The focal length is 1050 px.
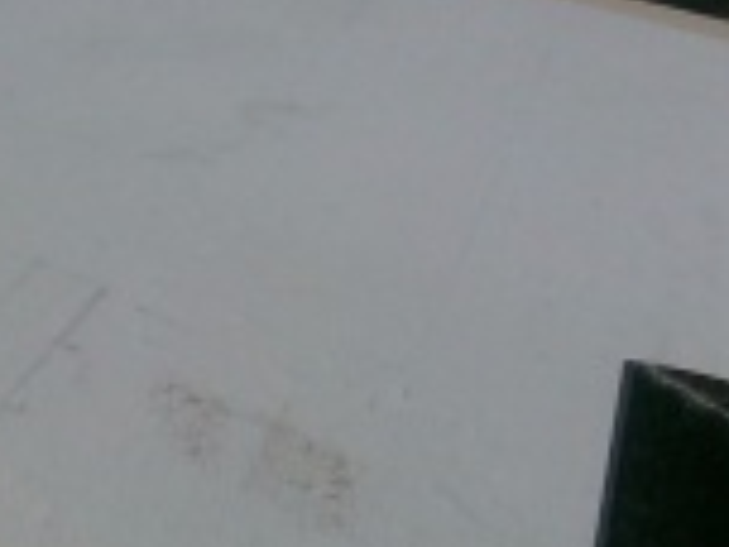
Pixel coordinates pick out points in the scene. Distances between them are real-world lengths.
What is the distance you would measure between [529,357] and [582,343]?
0.054 feet

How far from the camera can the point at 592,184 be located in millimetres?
340

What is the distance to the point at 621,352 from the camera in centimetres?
27.6

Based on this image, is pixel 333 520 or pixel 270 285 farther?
pixel 270 285

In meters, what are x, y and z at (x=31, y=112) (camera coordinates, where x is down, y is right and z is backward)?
(-0.050, -0.101, -0.313)

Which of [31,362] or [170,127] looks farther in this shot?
[170,127]

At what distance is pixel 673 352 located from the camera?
28.1 cm

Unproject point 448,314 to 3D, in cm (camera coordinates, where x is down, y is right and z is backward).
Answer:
(1.1, 2.0, -27.3)

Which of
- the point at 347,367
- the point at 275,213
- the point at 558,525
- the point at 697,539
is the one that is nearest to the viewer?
the point at 697,539

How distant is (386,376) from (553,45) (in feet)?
0.679

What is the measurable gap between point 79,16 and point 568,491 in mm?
242

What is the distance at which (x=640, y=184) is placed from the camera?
1.133 feet

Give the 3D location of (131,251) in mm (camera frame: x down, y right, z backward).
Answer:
(-6, -60, -267)

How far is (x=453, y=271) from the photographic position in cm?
28.9

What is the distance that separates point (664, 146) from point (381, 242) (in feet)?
0.394

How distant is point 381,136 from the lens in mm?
340

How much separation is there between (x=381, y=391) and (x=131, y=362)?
5.7 cm

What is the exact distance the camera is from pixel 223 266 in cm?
27.0

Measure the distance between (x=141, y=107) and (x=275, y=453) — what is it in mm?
148

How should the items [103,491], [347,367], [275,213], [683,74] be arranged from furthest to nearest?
[683,74] → [275,213] → [347,367] → [103,491]

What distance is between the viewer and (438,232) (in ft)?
0.995

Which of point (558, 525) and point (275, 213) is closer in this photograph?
point (558, 525)

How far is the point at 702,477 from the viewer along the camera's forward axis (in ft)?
0.315
